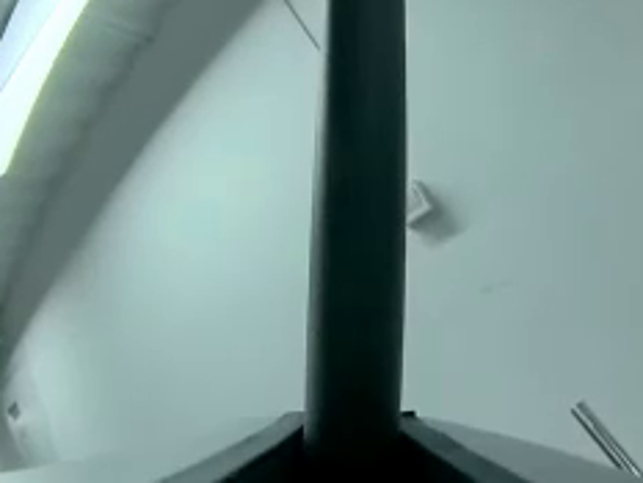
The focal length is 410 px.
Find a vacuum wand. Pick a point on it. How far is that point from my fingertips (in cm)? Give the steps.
Where the fingertips would meet: pixel (329, 397), depth: about 10.7 cm
Vacuum wand: pixel (338, 442), depth: about 8.4 cm
Forward = object depth - fingertip depth = 8.4 - 10.7 = -2.3 cm
Right of the fingertips: about 0.3 cm
Down from the fingertips: about 0.0 cm
Straight-line distance = sqrt(forward^2 + right^2 + down^2) = sqrt((-2.3)^2 + 0.3^2 + 0.0^2) = 2.3 cm
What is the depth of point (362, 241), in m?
0.091
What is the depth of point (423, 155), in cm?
101.2
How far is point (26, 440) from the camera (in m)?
2.460
